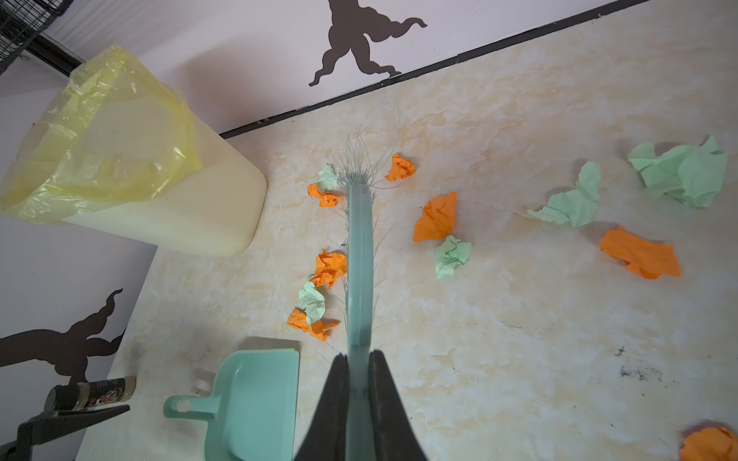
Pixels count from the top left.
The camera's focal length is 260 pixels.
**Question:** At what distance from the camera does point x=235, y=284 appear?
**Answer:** 0.473 m

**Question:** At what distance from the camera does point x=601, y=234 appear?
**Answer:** 0.263 m

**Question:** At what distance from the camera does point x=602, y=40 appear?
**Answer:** 0.336 m

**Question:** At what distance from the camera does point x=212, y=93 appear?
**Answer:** 0.602 m

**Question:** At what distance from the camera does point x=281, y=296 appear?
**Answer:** 0.417 m

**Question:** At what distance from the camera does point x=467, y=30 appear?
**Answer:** 0.434 m

